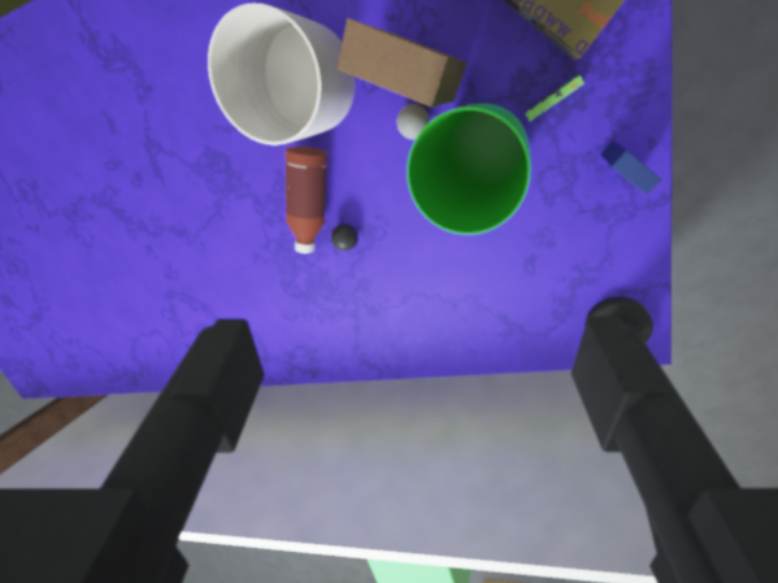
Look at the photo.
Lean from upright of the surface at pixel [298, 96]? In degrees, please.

90 degrees

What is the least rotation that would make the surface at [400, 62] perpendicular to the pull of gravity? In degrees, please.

0 degrees

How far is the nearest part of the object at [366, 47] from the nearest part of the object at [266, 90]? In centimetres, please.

3.2 centimeters

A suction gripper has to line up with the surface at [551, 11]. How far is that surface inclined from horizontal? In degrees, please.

0 degrees

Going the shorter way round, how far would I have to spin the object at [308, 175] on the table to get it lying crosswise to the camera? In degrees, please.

83 degrees

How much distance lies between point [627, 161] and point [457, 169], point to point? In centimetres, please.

21.8 centimeters

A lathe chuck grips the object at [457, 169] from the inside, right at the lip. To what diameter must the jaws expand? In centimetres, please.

11.2 centimeters

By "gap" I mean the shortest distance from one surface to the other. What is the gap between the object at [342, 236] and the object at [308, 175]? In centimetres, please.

1.5 centimeters

